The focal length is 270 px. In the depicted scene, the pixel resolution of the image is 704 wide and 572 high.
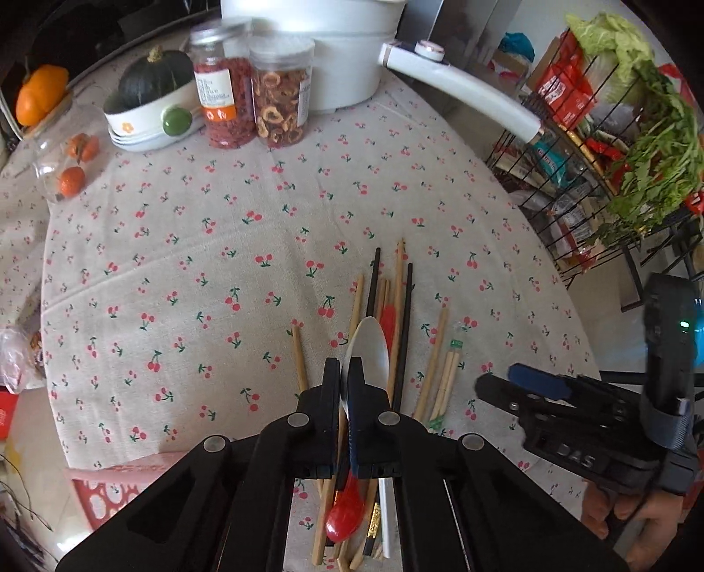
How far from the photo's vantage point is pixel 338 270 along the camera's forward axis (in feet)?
0.74

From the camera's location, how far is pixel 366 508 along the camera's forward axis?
0.16 m

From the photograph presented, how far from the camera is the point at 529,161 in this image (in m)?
0.36

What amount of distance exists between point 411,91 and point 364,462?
1.630ft

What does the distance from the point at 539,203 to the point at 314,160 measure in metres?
0.40

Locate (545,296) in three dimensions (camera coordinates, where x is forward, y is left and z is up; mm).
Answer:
(247, -231, 1)

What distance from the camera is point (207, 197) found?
23.0 centimetres

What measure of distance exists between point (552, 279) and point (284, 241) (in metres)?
0.31

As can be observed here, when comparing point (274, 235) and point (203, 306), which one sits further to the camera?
point (274, 235)

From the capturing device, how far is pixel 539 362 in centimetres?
22.1

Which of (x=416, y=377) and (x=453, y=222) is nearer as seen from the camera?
(x=416, y=377)

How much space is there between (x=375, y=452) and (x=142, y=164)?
366mm

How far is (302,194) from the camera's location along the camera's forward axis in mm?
246

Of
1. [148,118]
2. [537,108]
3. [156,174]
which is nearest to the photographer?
[148,118]

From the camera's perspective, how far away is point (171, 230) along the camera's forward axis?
0.21m

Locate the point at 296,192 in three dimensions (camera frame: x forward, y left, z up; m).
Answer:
(0.246, 0.046, 0.101)

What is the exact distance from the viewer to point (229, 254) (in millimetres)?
216

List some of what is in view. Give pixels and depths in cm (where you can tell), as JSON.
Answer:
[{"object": "red spoon", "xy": [346, 512], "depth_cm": 14.1}, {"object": "bowl", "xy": [145, 118], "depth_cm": 18.2}, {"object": "white pot", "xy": [334, 57]}]
